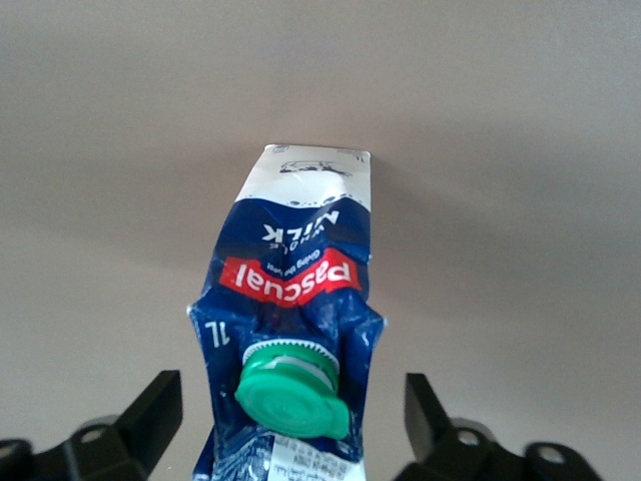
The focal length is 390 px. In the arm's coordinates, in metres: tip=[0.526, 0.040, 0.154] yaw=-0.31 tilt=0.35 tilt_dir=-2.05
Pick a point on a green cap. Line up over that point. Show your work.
Green cap: at (287, 388)
Going straight down, the gripper lands at: (297, 383)
Gap right in the image ~ 0.003 m
Gap up in the image ~ 0.039 m
Image right, in the arm's axes = (cos(yaw), sin(yaw)) = (cos(-0.31), sin(-0.31)) = (0.952, -0.305)
Image up, in the arm's axes = (-sin(yaw), cos(yaw)) = (0.305, 0.952)
Move = gap right * image right + gap up * image up = 0.003 * (0.952, -0.305) + 0.039 * (0.305, 0.952) = (0.015, 0.036) m
New position = tip + move = (0.526, 0.040) + (0.015, 0.036) = (0.541, 0.076) m
Distance to move = sqrt(0.015**2 + 0.036**2) = 0.039 m
Lined up before moving (within 0.02 m)? 0.039 >= 0.02, so no
